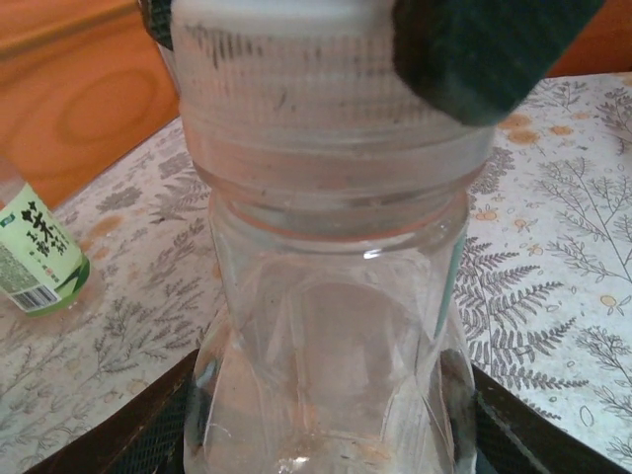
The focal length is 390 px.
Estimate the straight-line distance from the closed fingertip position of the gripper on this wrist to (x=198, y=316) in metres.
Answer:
0.233

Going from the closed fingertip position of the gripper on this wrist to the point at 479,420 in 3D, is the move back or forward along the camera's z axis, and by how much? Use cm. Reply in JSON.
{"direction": "back", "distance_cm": 2.8}

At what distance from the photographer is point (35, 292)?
290mm

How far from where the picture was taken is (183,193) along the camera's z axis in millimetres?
474

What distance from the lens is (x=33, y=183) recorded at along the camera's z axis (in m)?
0.538

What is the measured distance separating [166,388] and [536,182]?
0.362 metres

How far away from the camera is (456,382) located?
77 millimetres

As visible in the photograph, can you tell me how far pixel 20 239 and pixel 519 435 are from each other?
322 mm

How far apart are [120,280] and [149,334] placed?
8.9cm

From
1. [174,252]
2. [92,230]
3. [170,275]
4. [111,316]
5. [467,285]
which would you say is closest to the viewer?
[467,285]

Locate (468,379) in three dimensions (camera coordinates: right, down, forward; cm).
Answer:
(2.9, 2.8, 7.3)

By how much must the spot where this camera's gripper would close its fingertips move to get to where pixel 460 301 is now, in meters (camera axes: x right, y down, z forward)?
(0.097, 0.012, 0.168)

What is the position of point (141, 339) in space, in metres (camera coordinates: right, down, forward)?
(-0.137, 0.081, 0.301)

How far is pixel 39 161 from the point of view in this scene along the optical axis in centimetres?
54.3

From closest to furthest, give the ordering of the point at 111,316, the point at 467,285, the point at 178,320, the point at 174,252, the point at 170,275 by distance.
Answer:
1. the point at 467,285
2. the point at 178,320
3. the point at 111,316
4. the point at 170,275
5. the point at 174,252

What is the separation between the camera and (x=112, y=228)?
445mm

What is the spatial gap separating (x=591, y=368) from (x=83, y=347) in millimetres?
353

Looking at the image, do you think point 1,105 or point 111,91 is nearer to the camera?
point 1,105

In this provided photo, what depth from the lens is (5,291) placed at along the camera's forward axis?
0.285 meters

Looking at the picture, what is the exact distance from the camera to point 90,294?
1.177 ft

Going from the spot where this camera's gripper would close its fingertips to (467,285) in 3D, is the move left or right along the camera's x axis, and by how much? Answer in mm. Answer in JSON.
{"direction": "right", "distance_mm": 105}

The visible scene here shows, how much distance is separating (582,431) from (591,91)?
16.58 inches

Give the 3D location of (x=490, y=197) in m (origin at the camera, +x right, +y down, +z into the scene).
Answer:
(0.155, -0.035, 0.342)

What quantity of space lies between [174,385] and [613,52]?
26.14 inches

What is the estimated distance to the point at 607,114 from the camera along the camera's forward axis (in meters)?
0.406

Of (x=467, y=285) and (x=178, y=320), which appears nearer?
(x=467, y=285)

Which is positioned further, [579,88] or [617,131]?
[579,88]
